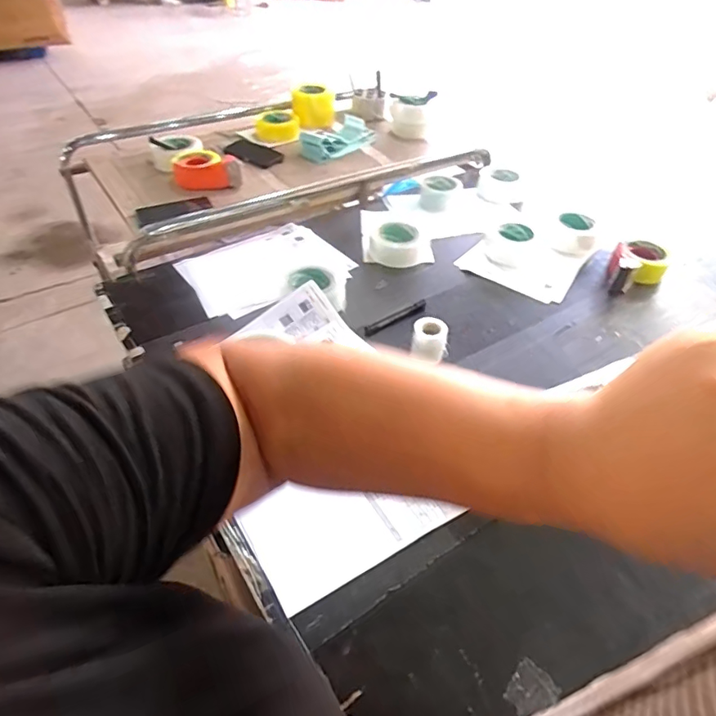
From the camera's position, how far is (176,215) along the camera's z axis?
115.7cm

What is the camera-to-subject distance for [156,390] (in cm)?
26.0

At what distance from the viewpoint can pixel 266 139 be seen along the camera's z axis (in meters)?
1.559

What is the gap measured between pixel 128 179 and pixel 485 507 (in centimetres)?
146.6

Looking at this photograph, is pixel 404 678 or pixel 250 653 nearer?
pixel 250 653

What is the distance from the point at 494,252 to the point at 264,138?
2.837ft

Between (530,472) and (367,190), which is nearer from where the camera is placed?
(530,472)

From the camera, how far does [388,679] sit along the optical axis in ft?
1.711

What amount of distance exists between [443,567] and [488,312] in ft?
1.866

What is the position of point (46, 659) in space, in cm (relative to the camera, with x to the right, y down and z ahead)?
(-10.5, 10.2, 16.8)

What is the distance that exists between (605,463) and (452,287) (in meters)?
0.894

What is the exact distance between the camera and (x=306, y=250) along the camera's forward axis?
1.187m

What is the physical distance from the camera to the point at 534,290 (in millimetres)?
1052

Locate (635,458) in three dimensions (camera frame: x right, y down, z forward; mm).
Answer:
(97, 35, 178)

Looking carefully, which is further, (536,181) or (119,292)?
(536,181)

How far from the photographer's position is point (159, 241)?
112.6 cm

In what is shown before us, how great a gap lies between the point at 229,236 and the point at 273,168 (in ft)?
1.075

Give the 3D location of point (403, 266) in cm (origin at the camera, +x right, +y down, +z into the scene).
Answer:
(10.0, -20.3, 111.1)

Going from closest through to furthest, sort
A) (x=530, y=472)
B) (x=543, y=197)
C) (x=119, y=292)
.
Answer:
(x=530, y=472) → (x=119, y=292) → (x=543, y=197)

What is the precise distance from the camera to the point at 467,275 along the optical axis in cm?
107.6

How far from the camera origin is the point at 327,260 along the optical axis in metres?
1.141

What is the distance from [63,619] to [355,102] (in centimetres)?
175.2

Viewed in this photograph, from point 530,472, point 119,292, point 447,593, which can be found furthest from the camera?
point 119,292
